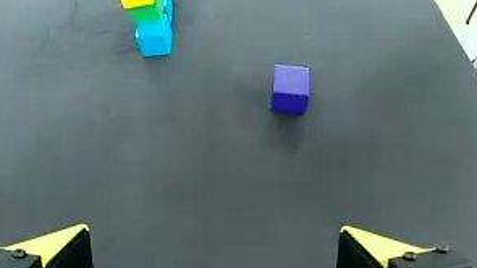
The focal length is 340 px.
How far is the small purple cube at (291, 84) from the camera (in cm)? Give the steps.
True size ≈ 3.9 cm
Opposite edges: (289, 112), (293, 66)
Size in pixels = √((293 − 289)² + (112 − 66)²) = 46 px
Depth = focal length × true size ÷ size in pixels = 340 × 3.9 ÷ 46 = 28.8 cm
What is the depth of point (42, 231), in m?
0.261
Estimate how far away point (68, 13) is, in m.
0.406
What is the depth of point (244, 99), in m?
0.310
